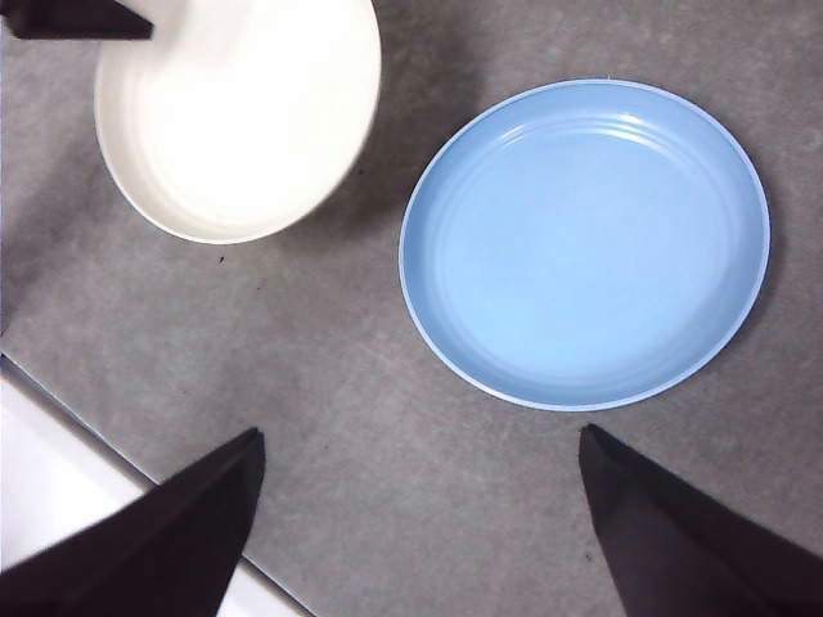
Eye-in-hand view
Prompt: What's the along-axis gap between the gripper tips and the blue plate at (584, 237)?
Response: 23.2 cm along the approach axis.

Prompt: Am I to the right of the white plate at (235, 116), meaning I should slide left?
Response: yes

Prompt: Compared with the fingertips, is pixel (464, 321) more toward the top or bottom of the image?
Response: Pixel (464, 321) is nearer the top of the image than the fingertips.

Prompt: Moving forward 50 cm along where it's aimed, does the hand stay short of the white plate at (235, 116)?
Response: no

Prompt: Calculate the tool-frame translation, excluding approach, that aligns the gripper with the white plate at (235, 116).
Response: The gripper should go 12.3 cm to the left and 5.0 cm up.

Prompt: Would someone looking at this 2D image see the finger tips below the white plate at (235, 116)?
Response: Yes.

